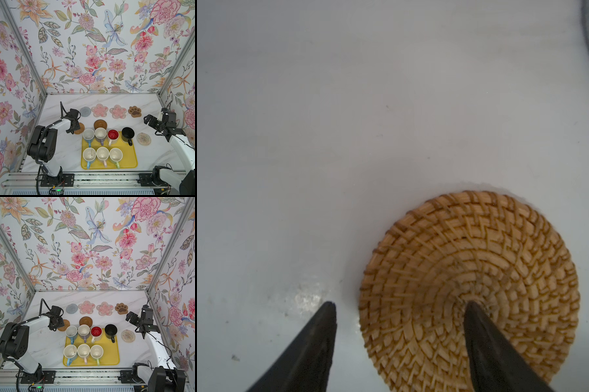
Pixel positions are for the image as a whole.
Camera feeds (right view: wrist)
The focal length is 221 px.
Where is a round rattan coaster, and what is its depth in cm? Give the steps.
Location: (481, 257)
Edge pixels: (360, 291), (578, 291)
Apparent size = 578 − 360 = 218 px
Actual size ≈ 10.5 cm
Depth = focal length × actual size / apparent size = 221 × 10.5 / 218 = 10.6 cm
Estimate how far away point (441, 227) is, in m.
0.10
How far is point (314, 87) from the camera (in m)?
0.10
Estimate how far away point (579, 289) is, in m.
0.11
